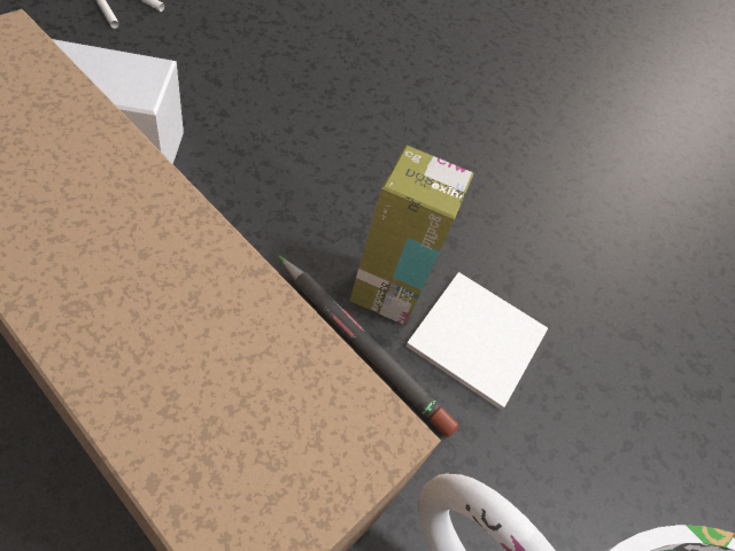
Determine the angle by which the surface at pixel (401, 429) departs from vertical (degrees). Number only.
90
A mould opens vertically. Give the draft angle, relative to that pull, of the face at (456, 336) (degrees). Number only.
90
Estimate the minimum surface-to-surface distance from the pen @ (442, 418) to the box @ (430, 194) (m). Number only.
0.007
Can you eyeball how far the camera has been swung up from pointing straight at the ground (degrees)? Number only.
36
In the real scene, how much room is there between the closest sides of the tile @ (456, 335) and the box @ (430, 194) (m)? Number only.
0.005
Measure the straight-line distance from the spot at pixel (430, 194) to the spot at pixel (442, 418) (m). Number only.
0.092
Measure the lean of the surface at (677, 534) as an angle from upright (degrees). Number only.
90
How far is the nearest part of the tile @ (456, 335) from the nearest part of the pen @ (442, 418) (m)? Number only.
0.011
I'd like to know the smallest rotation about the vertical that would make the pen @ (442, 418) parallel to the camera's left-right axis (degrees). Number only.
46
